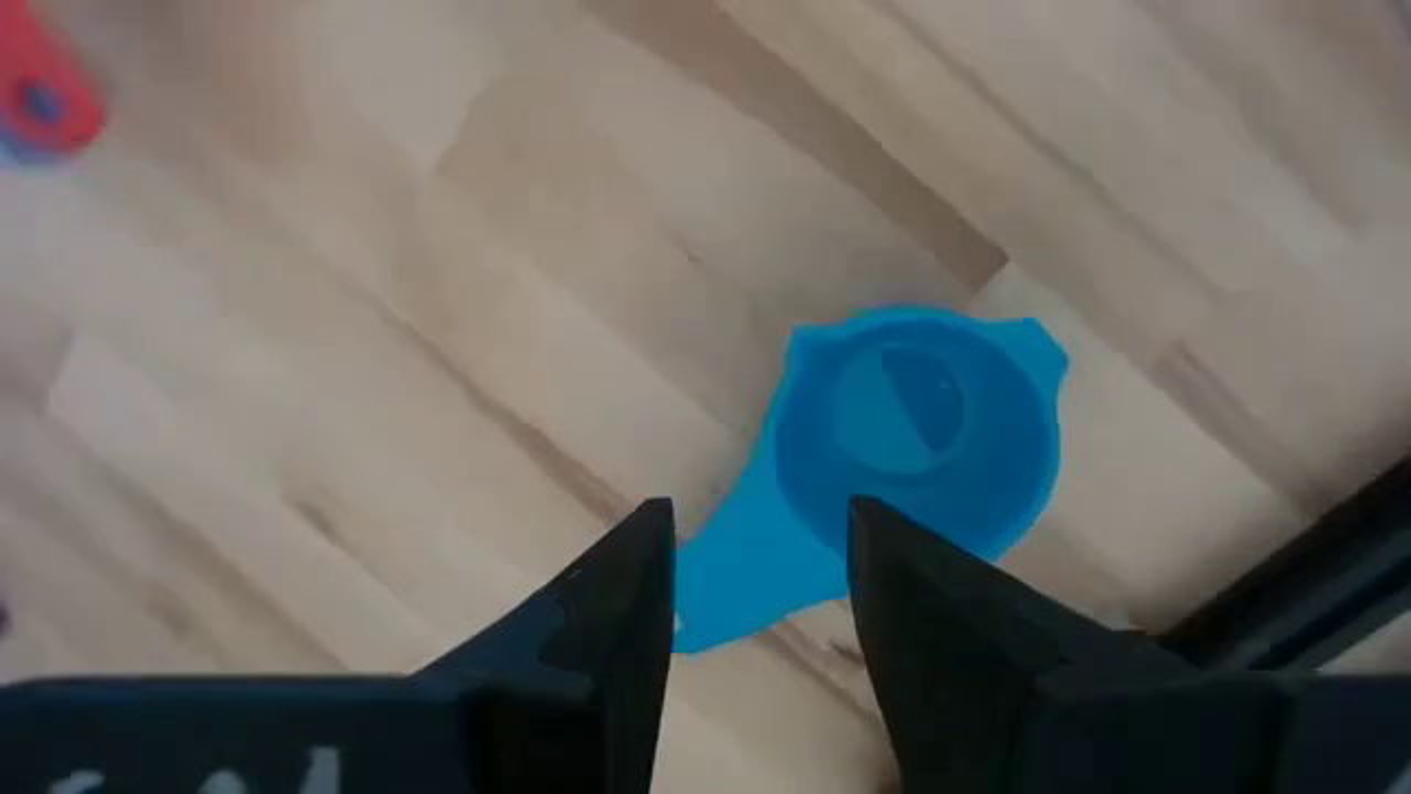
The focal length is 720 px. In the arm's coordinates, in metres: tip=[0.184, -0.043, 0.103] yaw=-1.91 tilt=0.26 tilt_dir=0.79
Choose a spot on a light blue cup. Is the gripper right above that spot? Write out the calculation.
Light blue cup: at (913, 411)
Spot straight below the gripper: (818, 388)
Gap right in the image ≈ 0.027 m
Gap up in the image ≈ -0.010 m
Image right, in the arm's axes = (cos(yaw), sin(yaw)) = (cos(-1.91), sin(-1.91)) = (-0.333, -0.943)
Image up, in the arm's axes = (-sin(yaw), cos(yaw)) = (0.943, -0.333)
Move = gap right · image right + gap up · image up = 0.027 · (-0.333, -0.943) + (-0.010) · (0.943, -0.333) = (-0.018, -0.022) m
New position = tip + move = (0.184, -0.043) + (-0.018, -0.022) = (0.166, -0.065) m
Distance to move = √((-0.018)² + (-0.022)²) = 0.028 m
Lined up (within 0.02 m)? 0.028 ≥ 0.02, so no
